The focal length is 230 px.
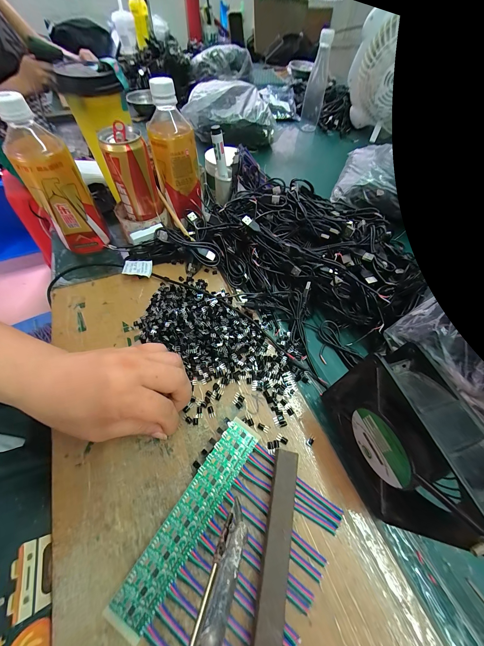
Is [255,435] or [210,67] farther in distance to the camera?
[210,67]

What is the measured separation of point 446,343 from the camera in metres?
0.232

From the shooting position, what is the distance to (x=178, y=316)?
307mm

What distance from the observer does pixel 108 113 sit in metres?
0.323

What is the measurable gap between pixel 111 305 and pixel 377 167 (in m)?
0.525

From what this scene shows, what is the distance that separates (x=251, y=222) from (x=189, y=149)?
139 mm

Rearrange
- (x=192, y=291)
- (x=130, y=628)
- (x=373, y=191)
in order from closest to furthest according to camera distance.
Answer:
1. (x=130, y=628)
2. (x=192, y=291)
3. (x=373, y=191)

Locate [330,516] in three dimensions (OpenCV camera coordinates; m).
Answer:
(0.080, 0.174, 0.207)

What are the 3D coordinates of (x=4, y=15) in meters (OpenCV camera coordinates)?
(-0.735, -0.952, 0.716)

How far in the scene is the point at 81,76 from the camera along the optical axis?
0.293 meters

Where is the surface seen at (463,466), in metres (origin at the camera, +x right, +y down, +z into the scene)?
(0.132, 0.085, 0.137)

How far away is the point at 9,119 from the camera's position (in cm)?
25.9

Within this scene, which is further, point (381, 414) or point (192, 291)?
point (192, 291)

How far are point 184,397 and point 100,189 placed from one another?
1.430 ft

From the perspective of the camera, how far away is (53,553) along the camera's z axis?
0.190 m

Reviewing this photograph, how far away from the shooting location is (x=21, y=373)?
7.51 inches

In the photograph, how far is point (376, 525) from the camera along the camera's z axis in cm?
20.7

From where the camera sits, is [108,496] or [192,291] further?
[192,291]

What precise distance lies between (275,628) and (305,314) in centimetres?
28.6

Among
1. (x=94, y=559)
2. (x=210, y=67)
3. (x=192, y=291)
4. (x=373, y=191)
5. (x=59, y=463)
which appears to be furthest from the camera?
(x=210, y=67)

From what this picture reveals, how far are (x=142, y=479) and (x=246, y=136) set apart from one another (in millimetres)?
755

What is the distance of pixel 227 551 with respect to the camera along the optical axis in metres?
0.152

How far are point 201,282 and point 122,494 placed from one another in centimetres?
26.3
